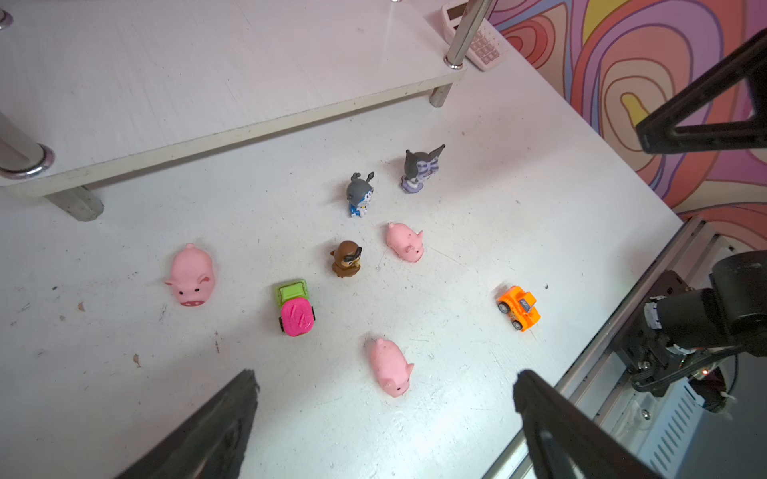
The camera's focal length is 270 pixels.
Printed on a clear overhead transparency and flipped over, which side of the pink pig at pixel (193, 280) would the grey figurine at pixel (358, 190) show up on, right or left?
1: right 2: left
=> 2
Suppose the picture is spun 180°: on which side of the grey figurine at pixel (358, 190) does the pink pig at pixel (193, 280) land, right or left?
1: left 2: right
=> 2
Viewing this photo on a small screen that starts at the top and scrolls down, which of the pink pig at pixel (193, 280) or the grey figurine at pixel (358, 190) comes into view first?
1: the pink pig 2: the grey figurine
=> 2
